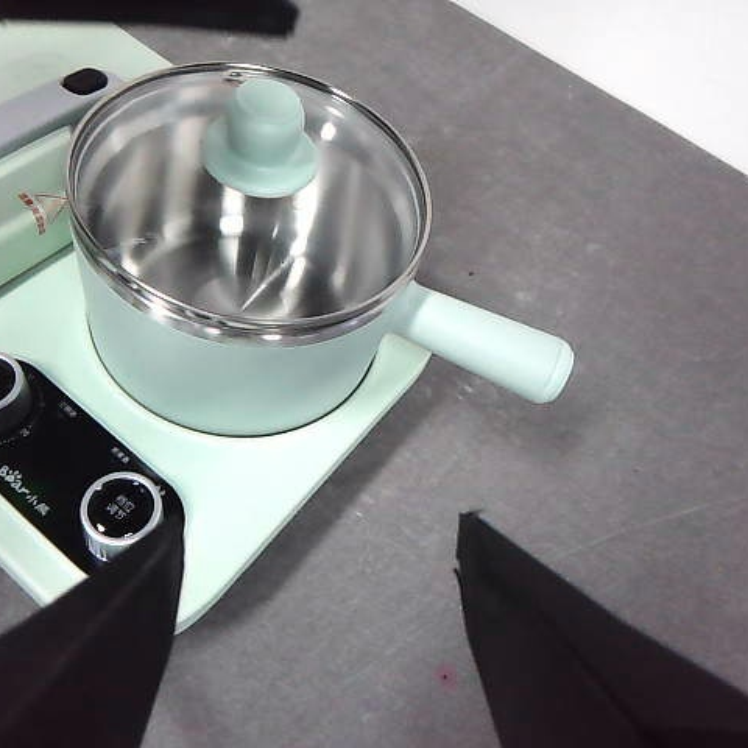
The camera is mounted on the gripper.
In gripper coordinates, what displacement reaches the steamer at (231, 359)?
left 1.4 inches, then down 1.0 inches, then forward 6.4 inches
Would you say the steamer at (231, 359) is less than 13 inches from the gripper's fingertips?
yep
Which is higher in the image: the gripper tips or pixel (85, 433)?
pixel (85, 433)
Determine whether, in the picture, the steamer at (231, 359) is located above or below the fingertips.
above
